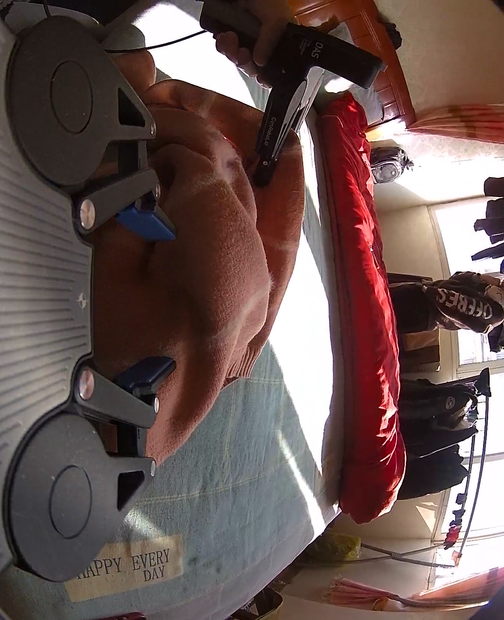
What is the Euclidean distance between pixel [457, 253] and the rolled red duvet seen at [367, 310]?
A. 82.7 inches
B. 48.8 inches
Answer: A
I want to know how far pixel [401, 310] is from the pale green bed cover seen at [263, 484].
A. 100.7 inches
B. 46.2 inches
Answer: B
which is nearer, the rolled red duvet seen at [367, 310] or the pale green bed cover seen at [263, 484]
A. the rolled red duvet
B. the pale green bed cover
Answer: B
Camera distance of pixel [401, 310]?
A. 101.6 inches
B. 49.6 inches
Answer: B
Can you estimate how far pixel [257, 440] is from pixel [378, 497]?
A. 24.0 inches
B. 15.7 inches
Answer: A
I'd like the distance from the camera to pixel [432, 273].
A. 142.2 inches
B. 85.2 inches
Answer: B
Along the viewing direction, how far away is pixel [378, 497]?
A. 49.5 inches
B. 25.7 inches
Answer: B
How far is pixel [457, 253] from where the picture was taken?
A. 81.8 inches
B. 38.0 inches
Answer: A
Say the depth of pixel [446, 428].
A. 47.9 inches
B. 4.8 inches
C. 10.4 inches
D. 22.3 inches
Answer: A
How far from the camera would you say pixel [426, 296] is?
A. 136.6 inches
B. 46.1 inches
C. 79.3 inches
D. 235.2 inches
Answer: B
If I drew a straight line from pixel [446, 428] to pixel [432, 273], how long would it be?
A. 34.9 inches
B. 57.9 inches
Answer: B
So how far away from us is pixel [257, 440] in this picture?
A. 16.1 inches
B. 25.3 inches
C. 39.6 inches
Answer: A
